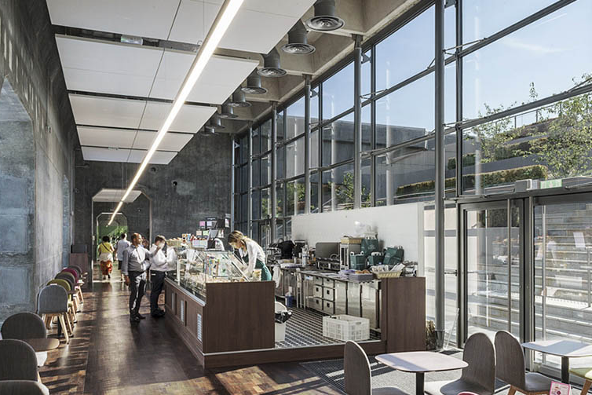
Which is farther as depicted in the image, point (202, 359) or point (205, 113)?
point (205, 113)

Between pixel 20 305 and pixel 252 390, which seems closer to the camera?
pixel 252 390

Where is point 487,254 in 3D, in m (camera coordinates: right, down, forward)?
(2.54, 0.75, 7.17)

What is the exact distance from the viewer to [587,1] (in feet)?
19.1

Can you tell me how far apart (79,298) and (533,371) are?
30.9 feet

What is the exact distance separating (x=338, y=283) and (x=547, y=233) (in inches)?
151

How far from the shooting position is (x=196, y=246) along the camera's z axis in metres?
8.81

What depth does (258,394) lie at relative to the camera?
544 cm

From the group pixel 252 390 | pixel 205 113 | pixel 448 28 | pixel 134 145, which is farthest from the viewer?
pixel 134 145

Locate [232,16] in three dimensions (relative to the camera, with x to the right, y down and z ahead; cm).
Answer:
(-46, -131, 408)

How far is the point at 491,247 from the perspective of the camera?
23.3 ft

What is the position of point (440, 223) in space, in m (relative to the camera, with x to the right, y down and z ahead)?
(2.03, 0.37, 7.68)

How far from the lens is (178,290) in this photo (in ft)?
28.8

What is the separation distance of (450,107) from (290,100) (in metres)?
7.46

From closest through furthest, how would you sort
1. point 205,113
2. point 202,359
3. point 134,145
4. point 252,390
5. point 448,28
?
point 252,390
point 202,359
point 448,28
point 205,113
point 134,145

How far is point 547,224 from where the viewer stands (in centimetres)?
625

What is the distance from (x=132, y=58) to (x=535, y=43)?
204 inches

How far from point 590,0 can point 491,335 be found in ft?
13.7

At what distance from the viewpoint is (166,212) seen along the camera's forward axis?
66.7 feet

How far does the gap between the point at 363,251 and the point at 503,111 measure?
3.21 metres

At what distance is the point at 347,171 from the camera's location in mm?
11422

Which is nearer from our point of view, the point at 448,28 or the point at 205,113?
the point at 448,28

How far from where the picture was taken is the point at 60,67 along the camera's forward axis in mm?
10585
